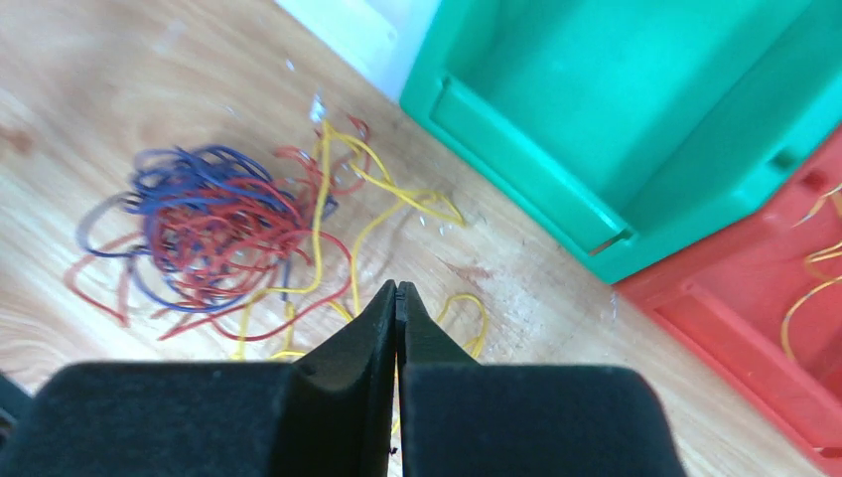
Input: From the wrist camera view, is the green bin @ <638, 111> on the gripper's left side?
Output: No
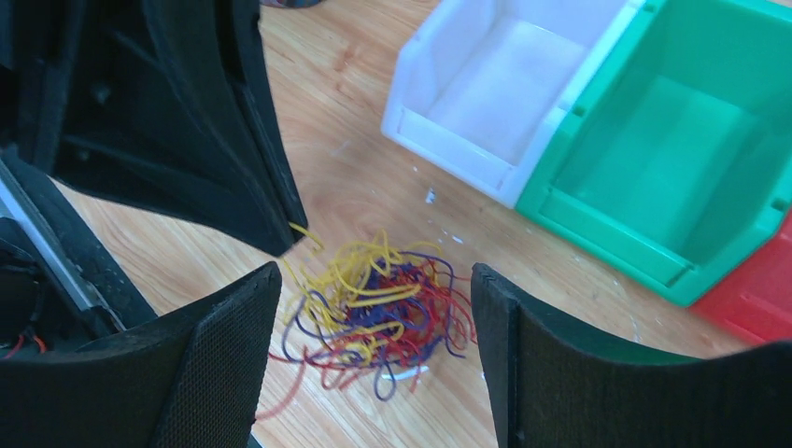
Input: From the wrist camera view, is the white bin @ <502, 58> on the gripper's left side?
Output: No
